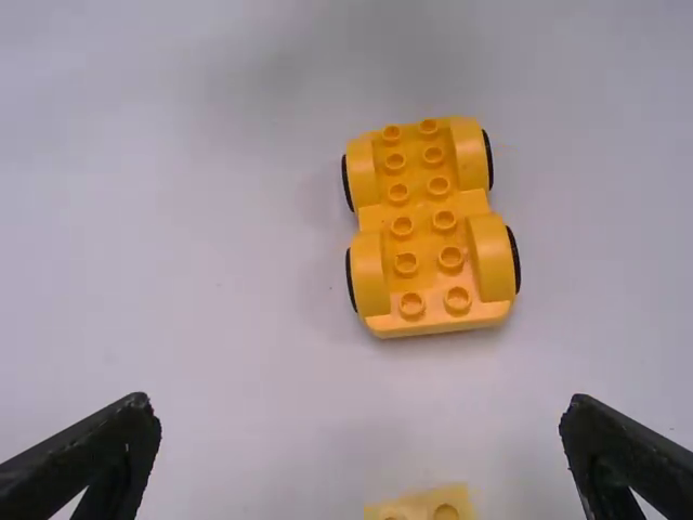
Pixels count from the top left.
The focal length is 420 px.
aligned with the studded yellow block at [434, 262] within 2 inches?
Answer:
yes
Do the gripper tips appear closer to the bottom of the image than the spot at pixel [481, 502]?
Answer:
No.
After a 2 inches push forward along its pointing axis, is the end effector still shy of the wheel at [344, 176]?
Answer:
yes
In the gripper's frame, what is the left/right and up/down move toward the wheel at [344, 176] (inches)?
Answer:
Move the gripper 0.2 inches left and 1.1 inches up.
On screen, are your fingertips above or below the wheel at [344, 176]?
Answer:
In the image, the fingertips are below the wheel at [344, 176].
